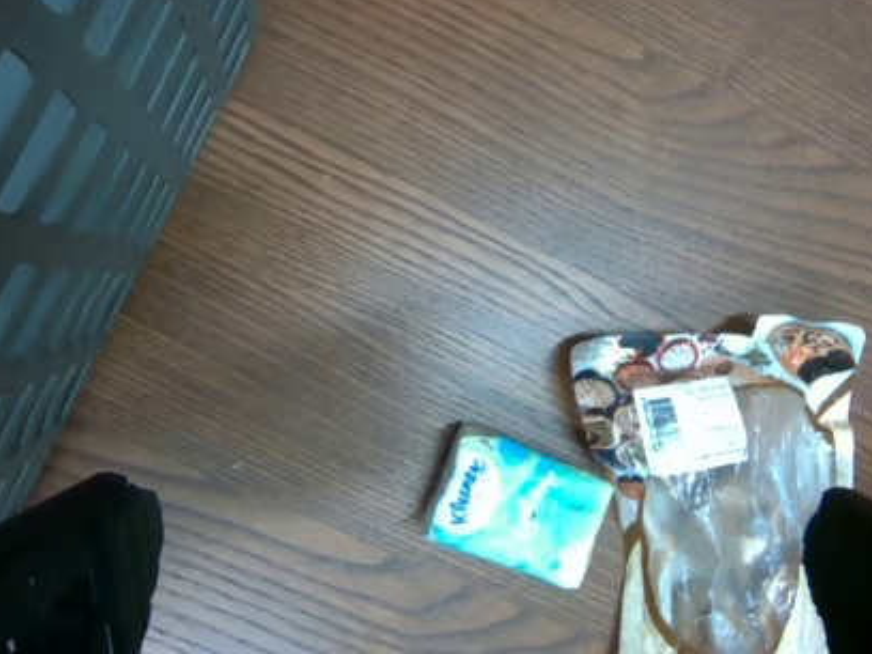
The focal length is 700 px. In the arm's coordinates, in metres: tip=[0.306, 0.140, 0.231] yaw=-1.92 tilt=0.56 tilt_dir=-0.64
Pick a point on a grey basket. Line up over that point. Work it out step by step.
Grey basket: at (24, 13)
Spot straight below the gripper: (381, 382)
Gap right in the image ≈ -0.076 m
Gap up in the image ≈ 0.083 m
Image right, in the arm's axes = (cos(yaw), sin(yaw)) = (cos(-1.92), sin(-1.92)) = (-0.342, -0.940)
Image up, in the arm's axes = (-sin(yaw), cos(yaw)) = (0.940, -0.342)
Move = gap right × image right + gap up × image up = -0.076 × (-0.342, -0.940) + 0.083 × (0.940, -0.342) = (0.104, 0.043) m
New position = tip + move = (0.306, 0.140) + (0.104, 0.043) = (0.410, 0.183) m
Length of the move = √(0.104² + 0.043²) = 0.113 m
Lined up before moving (within 0.02 m)? 0.113 ≥ 0.02, so no
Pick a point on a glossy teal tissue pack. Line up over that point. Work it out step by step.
Glossy teal tissue pack: at (518, 505)
Spot straight below the gripper: (381, 382)
Gap right in the image ≈ 0.059 m
Gap up in the image ≈ -0.052 m
Image right, in the arm's axes = (cos(yaw), sin(yaw)) = (cos(-1.92), sin(-1.92)) = (-0.342, -0.940)
Image up, in the arm's axes = (-sin(yaw), cos(yaw)) = (0.940, -0.342)
Move = gap right × image right + gap up × image up = 0.059 × (-0.342, -0.940) + (-0.052) × (0.940, -0.342) = (-0.069, -0.038) m
New position = tip + move = (0.306, 0.140) + (-0.069, -0.038) = (0.237, 0.102) m
Length of the move = √((-0.069)² + (-0.038)²) = 0.079 m
Lined up before moving (within 0.02 m)? 0.079 ≥ 0.02, so no
